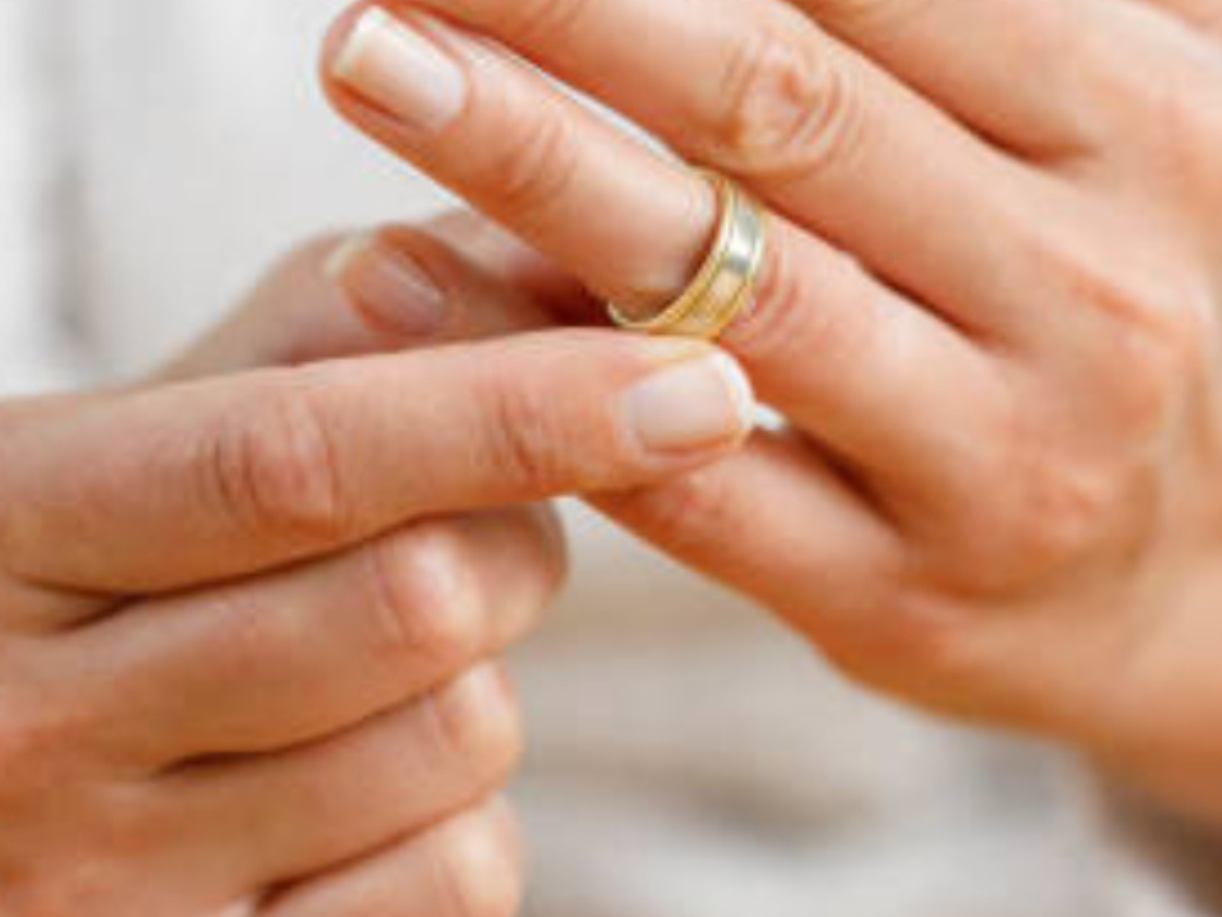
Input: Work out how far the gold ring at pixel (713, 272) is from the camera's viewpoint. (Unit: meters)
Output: 0.573 m
